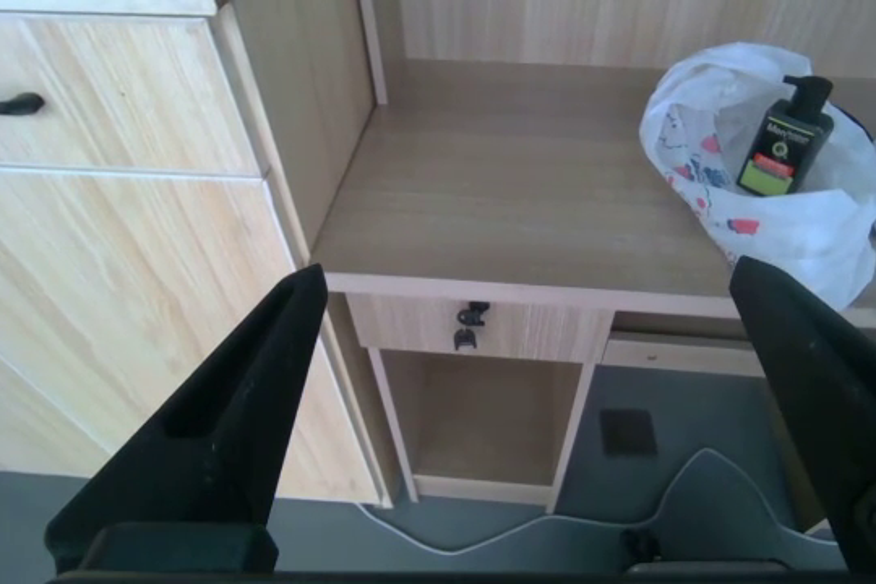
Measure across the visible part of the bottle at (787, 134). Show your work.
Actual size ≈ 6.4 cm
Edges: (762, 122), (819, 150)
Size in the image = √((819 - 762)² + (150 - 122)²) = 64 px
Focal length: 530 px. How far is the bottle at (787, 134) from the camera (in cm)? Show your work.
Depth = focal length · actual size / size in the image = 530 · 6.4 / 64 = 53.0 cm
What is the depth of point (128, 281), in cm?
55.3
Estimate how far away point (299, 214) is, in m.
0.505
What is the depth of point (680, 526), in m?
1.010
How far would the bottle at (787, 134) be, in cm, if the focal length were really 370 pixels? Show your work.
Depth = focal length · actual size / size in the image = 370 · 6.4 / 64 = 37.0 cm
